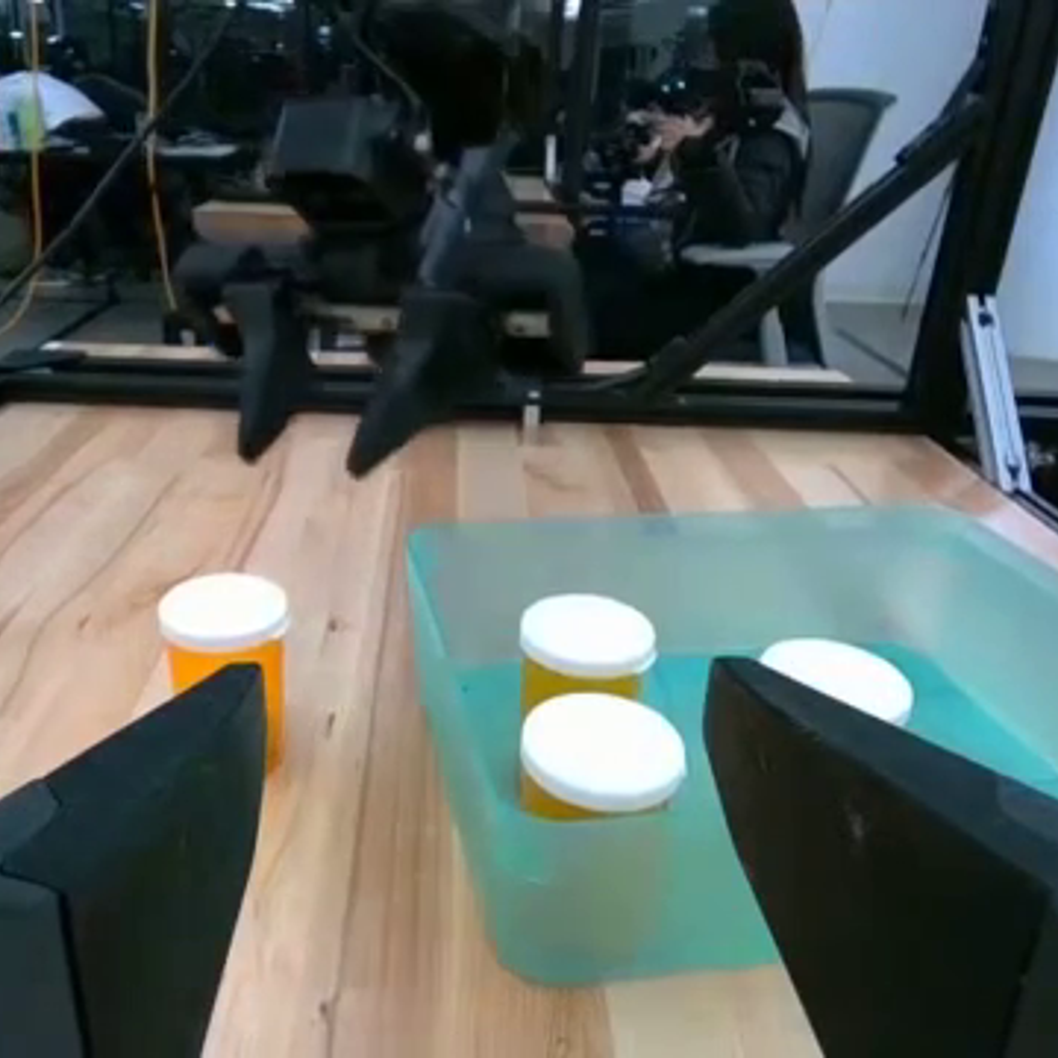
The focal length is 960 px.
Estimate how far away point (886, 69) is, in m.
3.498
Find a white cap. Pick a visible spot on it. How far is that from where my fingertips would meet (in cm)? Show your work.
Where the fingertips would meet: pixel (498, 705), depth: about 11.0 cm
White cap: pixel (601, 747), depth: about 27.0 cm
Ahead = object depth - fingertip depth = 27.0 - 11.0 = 16.0 cm
Right of the fingertips: about 4.4 cm
Down from the fingertips: about 4.0 cm
Distance = sqrt(ahead^2 + right^2 + down^2) = sqrt(16.0^2 + 4.4^2 + 4.0^2) = 17.1 cm
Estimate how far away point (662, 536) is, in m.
0.416
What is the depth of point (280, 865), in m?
0.323
